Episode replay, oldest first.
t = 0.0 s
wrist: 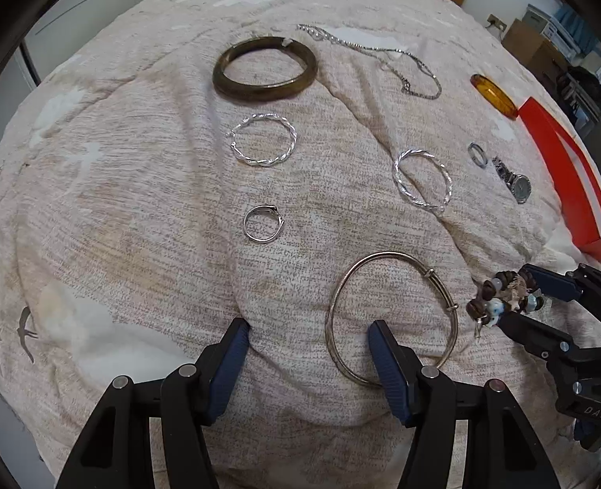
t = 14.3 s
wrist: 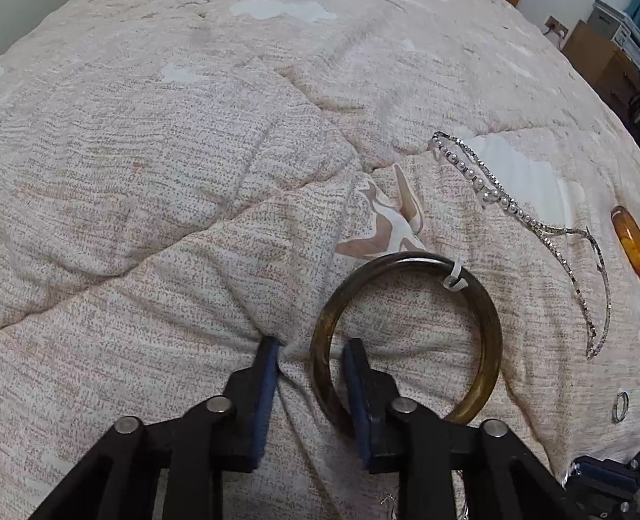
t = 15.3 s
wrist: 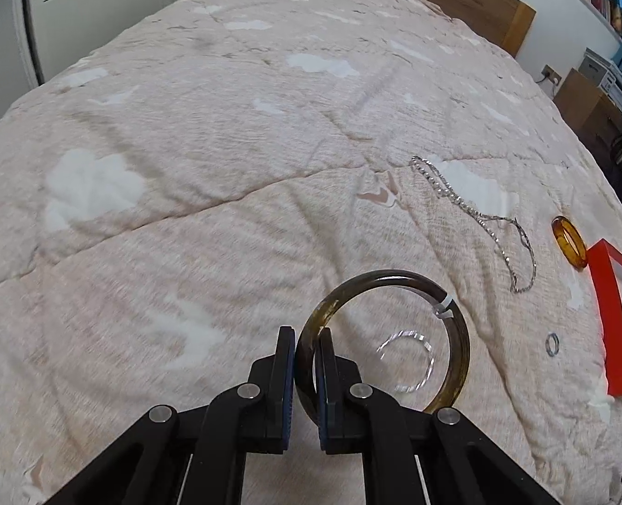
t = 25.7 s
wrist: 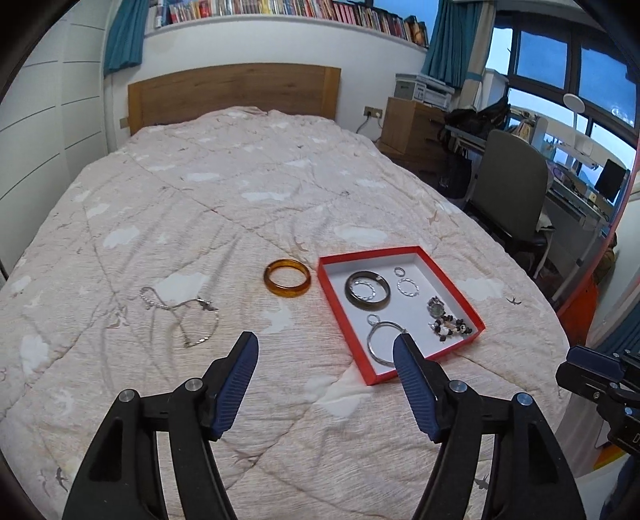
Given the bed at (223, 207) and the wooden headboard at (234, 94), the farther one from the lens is the wooden headboard.
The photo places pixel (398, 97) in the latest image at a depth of 1539 mm.
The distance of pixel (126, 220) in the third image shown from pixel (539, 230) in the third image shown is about 381 mm.
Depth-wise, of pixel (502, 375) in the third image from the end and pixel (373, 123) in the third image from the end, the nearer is pixel (502, 375) in the third image from the end.
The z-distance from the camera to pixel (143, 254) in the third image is 152 mm.
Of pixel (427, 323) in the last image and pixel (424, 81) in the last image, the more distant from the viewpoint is pixel (424, 81) in the last image.
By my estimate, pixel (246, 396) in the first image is 89 mm from the camera.
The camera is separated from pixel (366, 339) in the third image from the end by 102 mm.
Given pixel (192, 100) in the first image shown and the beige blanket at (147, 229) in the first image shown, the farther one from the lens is pixel (192, 100) in the first image shown.
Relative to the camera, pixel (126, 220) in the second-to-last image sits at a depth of 159 mm.
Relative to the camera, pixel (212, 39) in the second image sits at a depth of 168 mm.
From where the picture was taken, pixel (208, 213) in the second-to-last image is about 173 mm away.
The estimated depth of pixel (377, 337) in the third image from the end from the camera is 102 mm.
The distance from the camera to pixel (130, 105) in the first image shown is 126 mm.
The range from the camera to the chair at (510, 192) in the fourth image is 860 mm.
